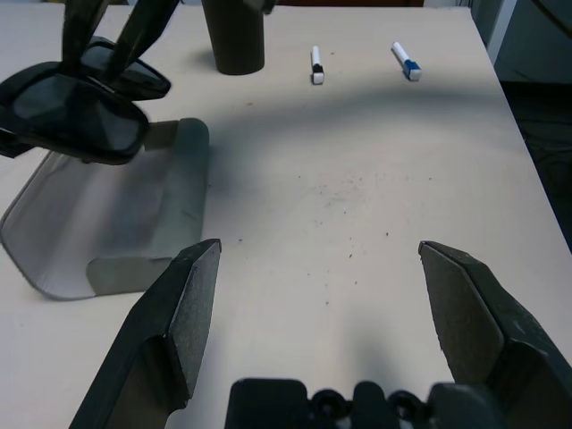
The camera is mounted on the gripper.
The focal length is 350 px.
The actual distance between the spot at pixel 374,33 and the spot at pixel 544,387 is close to 53.0 cm.
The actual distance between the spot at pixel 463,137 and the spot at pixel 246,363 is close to 24.5 cm.
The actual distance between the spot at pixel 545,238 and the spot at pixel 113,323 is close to 24.2 cm.
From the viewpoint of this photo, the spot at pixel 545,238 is 19.9 cm away.
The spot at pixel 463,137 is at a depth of 28.6 cm.
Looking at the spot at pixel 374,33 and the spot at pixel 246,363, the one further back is the spot at pixel 374,33.
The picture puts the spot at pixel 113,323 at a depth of 17.7 cm.
